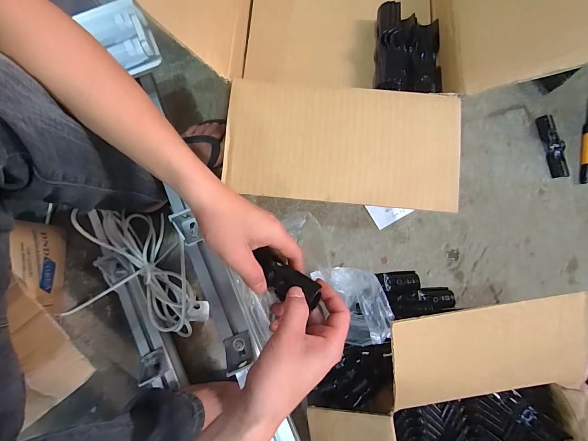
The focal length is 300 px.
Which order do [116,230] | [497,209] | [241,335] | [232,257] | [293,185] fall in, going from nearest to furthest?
[232,257]
[293,185]
[241,335]
[116,230]
[497,209]

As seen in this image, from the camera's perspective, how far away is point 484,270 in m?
0.564

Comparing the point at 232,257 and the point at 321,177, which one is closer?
the point at 232,257

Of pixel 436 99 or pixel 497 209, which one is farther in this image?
pixel 497 209

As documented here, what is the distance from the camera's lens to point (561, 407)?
0.463 meters

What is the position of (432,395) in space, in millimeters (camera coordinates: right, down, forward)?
(181, 229, 394)

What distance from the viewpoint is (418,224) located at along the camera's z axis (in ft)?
1.942

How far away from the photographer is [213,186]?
0.955ft

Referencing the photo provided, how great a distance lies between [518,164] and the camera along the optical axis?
614mm

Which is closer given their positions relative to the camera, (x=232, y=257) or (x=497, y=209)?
(x=232, y=257)

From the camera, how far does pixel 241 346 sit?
39.9 centimetres

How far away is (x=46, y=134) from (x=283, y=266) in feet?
0.786

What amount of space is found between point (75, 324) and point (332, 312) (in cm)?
50.7

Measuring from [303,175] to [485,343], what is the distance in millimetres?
309

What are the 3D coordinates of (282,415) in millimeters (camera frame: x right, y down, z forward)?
(-10, 167, 258)

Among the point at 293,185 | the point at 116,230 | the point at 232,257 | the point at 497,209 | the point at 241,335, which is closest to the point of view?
the point at 232,257

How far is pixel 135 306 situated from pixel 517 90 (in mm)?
875

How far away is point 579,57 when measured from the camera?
0.965ft

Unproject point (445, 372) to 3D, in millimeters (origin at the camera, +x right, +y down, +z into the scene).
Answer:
(193, 194, 385)

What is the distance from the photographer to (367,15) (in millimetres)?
447

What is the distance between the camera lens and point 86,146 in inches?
11.30

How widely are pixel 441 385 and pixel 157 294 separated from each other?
0.452 m

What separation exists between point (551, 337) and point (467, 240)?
0.229 meters
